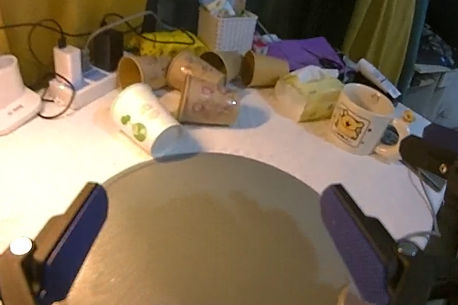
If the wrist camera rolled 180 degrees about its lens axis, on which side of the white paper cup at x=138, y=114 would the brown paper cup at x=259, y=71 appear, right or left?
left
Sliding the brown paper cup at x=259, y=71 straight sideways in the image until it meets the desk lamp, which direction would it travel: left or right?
left
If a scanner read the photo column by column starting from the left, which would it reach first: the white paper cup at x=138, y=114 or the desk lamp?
the desk lamp
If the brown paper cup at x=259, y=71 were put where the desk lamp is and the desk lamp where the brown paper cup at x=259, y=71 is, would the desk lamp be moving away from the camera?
yes
